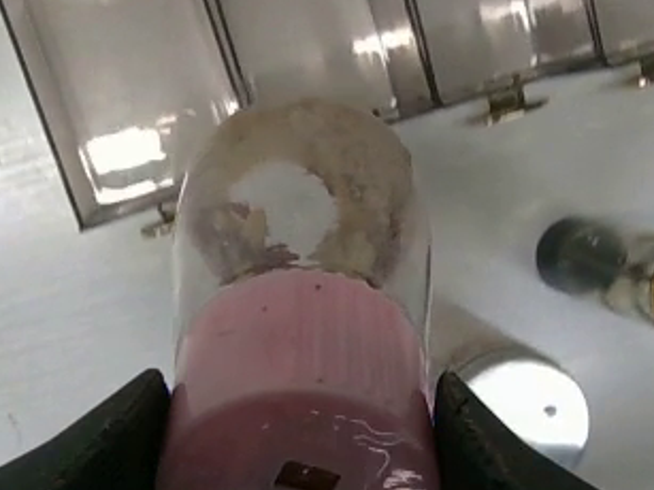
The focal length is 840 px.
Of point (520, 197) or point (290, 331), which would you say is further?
point (520, 197)

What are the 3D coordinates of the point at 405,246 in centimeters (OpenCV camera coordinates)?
(1.8, 0.0, 18.8)

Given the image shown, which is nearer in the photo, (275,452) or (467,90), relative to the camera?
(275,452)

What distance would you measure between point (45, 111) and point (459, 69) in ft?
0.660

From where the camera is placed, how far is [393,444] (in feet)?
0.411

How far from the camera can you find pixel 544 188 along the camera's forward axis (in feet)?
1.450

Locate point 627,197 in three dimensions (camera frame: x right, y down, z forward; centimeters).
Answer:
(16.2, -2.6, 45.2)

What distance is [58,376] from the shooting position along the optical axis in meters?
0.406

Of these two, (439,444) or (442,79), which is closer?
(439,444)

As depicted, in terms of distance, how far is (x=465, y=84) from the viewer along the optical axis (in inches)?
16.81

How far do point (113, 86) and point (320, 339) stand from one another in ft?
0.968

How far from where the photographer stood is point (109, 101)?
39.5cm

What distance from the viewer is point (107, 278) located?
1.327 ft

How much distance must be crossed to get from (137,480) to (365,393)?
0.035m

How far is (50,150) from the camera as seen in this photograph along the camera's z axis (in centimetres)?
39.3

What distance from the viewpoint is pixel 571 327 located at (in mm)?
455

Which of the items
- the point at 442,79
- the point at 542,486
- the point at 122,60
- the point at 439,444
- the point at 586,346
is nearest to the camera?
the point at 542,486

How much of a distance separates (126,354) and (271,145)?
9.44 inches

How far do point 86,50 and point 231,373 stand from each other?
30.0 cm

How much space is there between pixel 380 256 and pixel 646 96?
1.078 feet

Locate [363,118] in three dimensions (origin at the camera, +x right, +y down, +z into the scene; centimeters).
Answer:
(0.9, -3.2, 21.3)

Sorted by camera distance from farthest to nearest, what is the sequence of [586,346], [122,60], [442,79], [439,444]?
[586,346], [442,79], [122,60], [439,444]

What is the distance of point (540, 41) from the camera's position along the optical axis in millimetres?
432
